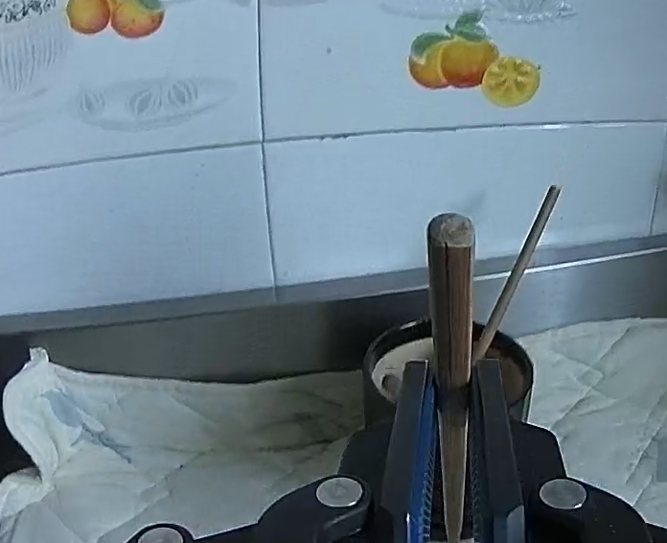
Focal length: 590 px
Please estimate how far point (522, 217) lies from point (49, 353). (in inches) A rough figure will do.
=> 15 inches
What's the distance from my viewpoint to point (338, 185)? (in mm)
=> 412 millimetres
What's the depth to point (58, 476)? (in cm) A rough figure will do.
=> 41 centimetres
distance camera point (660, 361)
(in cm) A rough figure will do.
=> 46 centimetres
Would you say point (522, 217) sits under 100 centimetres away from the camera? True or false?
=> true
